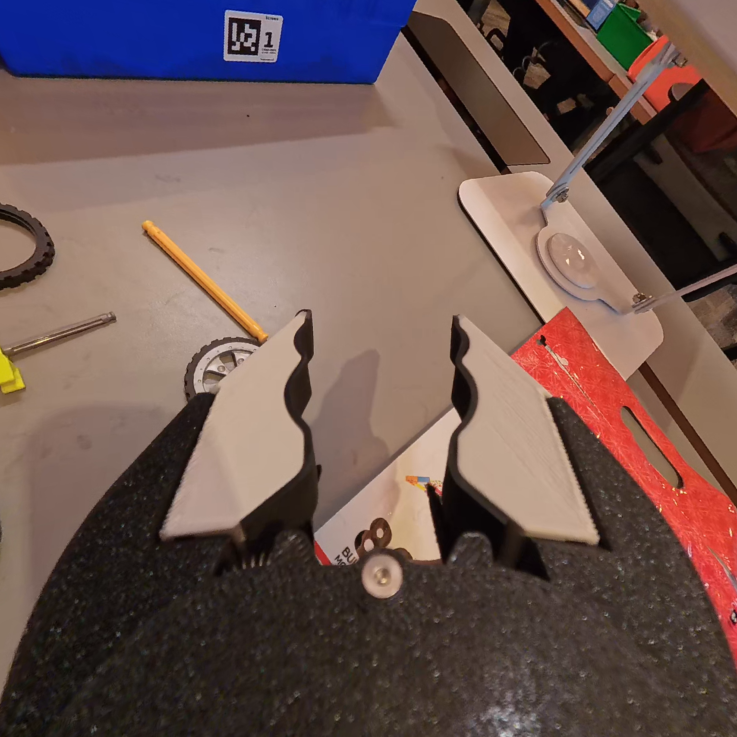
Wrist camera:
Q: Roughly how much farther back than the point at column 109, row 459 is the point at column 127, row 271, in centimetres?
A: 3.0 centimetres
Q: Find the depth of the point at column 455, row 121. (in centimetres)
A: 35.5 centimetres
Q: Now determine: the point at column 678, row 148 or the point at column 640, row 266, which is farther from the camera?
A: The point at column 678, row 148
